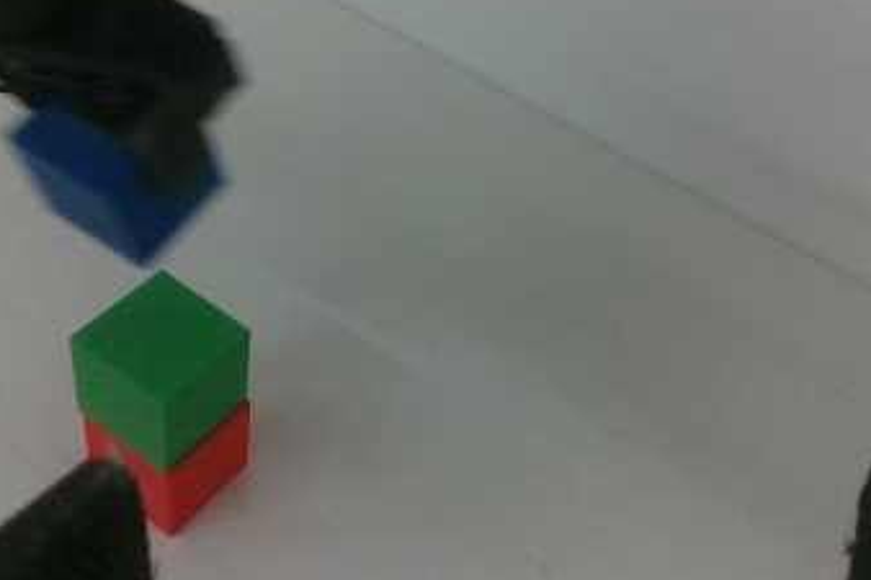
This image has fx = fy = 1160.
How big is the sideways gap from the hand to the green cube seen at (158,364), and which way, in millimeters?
left 118
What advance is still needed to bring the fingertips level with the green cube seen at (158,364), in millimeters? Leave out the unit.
311
